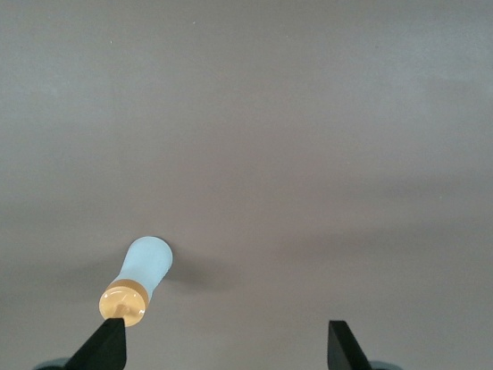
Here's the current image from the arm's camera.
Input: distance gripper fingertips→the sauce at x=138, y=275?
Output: 0.298 m
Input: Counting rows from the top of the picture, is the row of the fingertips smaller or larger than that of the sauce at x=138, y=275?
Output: larger
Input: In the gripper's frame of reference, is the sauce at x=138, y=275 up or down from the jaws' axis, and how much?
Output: down: 0.063 m
